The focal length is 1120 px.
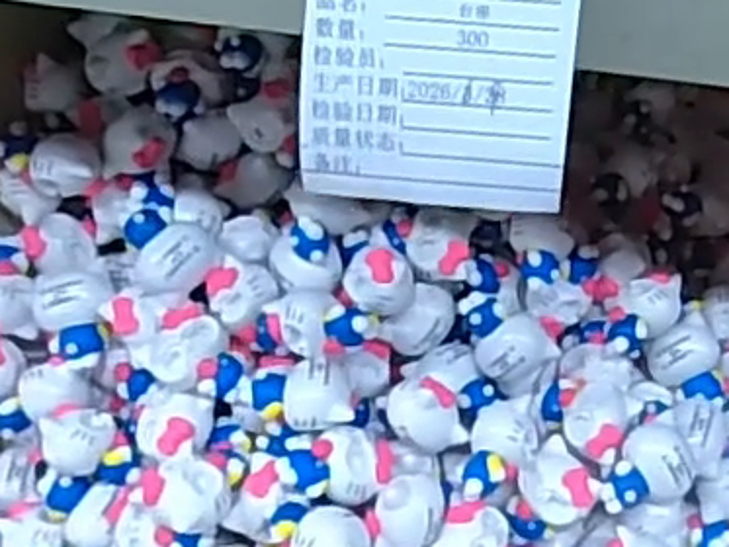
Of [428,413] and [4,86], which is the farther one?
[4,86]

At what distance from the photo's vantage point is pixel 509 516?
0.363m

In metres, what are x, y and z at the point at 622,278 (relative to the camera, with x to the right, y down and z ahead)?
(0.092, 0.002, 0.391)

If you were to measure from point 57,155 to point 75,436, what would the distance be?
0.093 m

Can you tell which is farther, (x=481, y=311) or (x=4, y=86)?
(x=4, y=86)

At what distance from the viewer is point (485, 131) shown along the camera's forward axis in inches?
8.30

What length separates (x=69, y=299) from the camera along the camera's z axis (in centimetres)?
39.3

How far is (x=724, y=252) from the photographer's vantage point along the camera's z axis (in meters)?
0.417

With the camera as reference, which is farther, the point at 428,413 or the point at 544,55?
the point at 428,413

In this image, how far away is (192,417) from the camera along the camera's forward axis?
0.380 metres

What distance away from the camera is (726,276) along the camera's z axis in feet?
1.350

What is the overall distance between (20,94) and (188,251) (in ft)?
0.320

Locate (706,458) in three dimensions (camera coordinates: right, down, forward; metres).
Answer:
(0.113, 0.062, 0.359)

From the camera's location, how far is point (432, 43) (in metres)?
0.210

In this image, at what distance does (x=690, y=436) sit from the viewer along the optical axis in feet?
1.180

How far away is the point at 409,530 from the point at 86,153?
169mm

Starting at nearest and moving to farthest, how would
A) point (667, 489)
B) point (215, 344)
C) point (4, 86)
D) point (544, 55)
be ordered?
1. point (544, 55)
2. point (667, 489)
3. point (215, 344)
4. point (4, 86)

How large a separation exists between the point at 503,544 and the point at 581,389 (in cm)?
5.7

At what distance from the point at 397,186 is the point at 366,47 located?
0.028 meters

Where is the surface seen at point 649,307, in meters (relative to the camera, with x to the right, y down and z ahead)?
(0.098, 0.012, 0.375)

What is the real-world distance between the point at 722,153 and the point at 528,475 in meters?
0.188

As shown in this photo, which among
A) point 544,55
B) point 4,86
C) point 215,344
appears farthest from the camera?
point 4,86

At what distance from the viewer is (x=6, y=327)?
411 millimetres
